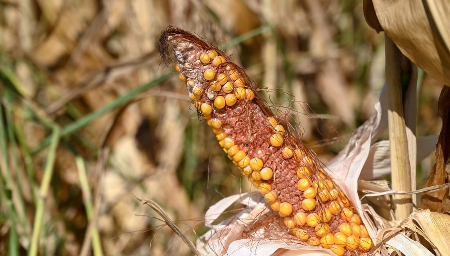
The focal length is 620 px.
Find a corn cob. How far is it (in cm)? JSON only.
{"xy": [264, 147], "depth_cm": 33.9}
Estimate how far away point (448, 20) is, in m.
0.292
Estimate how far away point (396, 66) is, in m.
0.332
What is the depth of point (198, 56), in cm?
32.5
